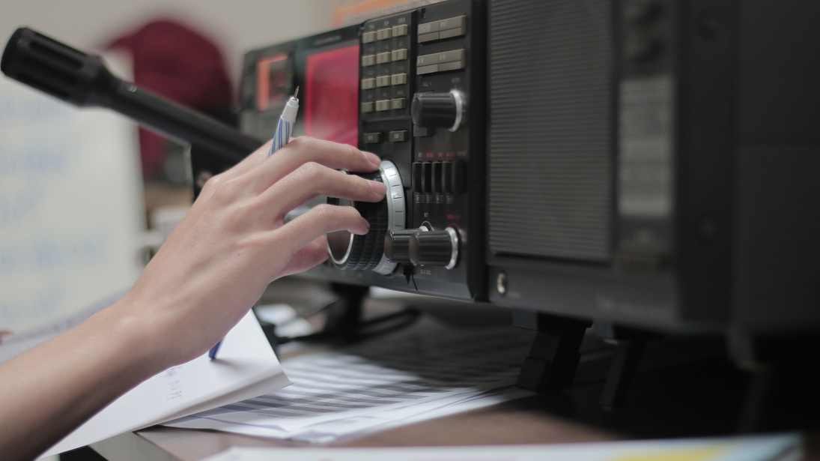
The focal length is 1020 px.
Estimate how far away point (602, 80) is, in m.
0.475
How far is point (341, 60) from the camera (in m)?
0.660
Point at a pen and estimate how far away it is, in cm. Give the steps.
Position in the image: (274, 148)
Edge pixels: (213, 359), (296, 88)
Size in the image = √((296 − 213)² + (359 − 88)²) = 283 px
Actual size ≈ 16.3 cm
Depth = focal length × actual size / size in the image = 1020 × 16.3 / 283 = 58.7 cm
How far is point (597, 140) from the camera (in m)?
0.476
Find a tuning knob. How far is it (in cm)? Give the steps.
Position in the image: (379, 226)
Edge pixels: (350, 269), (397, 168)
Size in the image = √((397 − 350)² + (269 − 168)²) = 111 px
Actual size ≈ 6.5 cm
Depth = focal length × actual size / size in the image = 1020 × 6.5 / 111 = 59.7 cm
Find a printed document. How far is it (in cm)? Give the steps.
Position in the image: (381, 384)
Edge pixels: (165, 424), (526, 350)
Size in the image = √((526 − 165)² + (424 − 350)²) = 369 px
Actual size ≈ 21.7 cm
Depth = focal length × actual size / size in the image = 1020 × 21.7 / 369 = 60.0 cm
